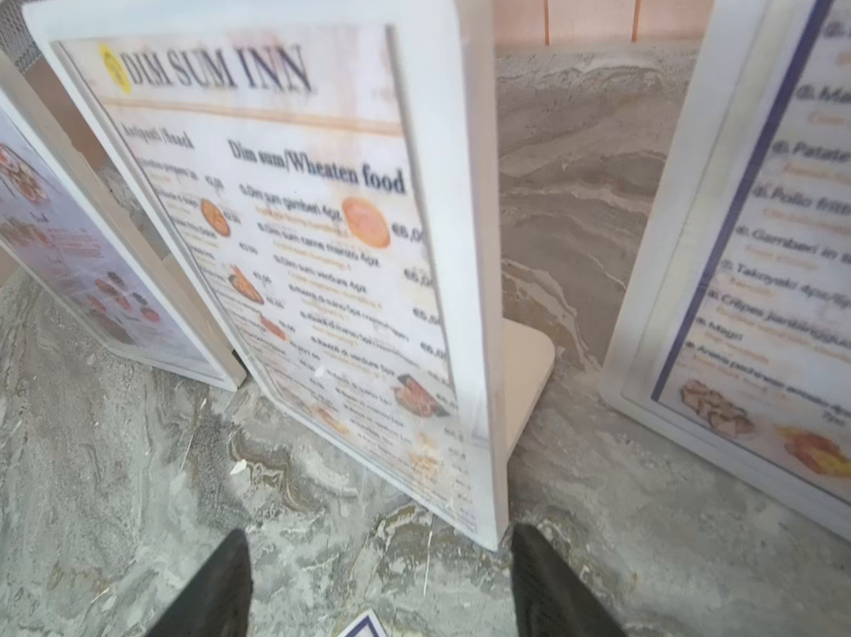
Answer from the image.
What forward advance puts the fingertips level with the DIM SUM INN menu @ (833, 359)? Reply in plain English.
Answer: 5.0cm or so.
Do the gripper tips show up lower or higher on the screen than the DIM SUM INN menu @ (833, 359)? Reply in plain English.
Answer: In the image, the gripper tips appear lower than the DIM SUM INN menu @ (833, 359).
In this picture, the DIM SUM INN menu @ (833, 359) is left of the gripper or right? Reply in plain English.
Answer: Pretty sure it's right.
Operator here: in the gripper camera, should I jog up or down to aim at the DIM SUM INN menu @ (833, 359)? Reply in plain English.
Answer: Up, in the image.
